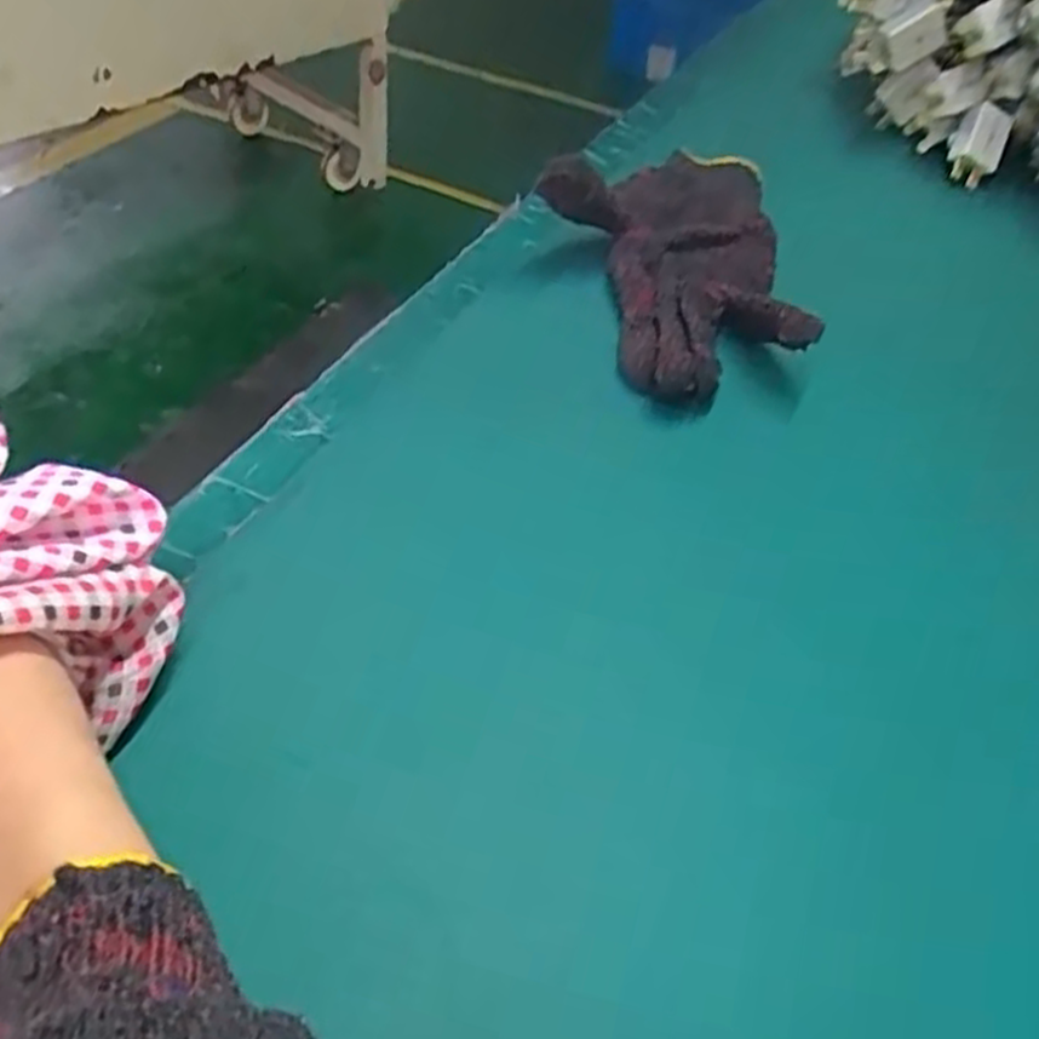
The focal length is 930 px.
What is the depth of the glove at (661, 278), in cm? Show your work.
Edges: (575, 153), (696, 409)
Actual span: about 15.0 cm
Span in pixels = sqrt((696 - 575)^2 + (409 - 153)^2) = 283 px
Depth = focal length * actual span / span in pixels = 930 * 15.0 / 283 = 49.3 cm
